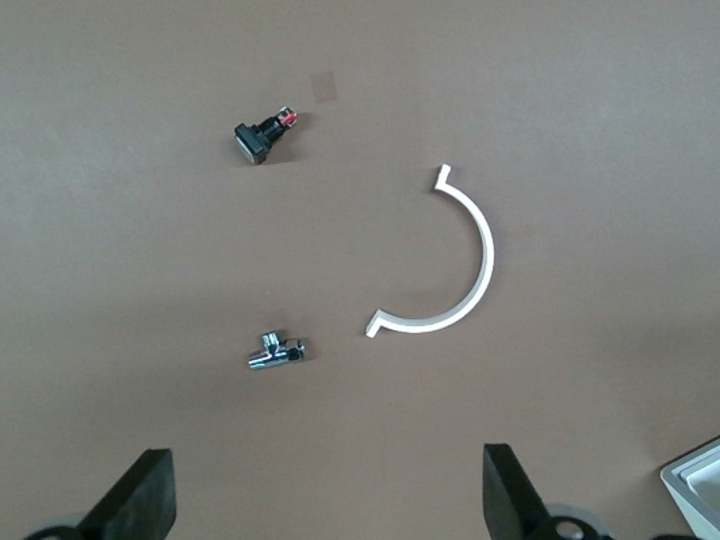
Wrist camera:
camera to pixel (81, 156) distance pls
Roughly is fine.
0.55 m

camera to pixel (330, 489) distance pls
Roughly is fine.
0.60 m

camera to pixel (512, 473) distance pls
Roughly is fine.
0.13 m

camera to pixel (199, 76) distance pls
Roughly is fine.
0.54 m

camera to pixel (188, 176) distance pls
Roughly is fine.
0.55 m

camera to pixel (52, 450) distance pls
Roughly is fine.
0.60 m

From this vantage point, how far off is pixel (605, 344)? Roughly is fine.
0.56 m

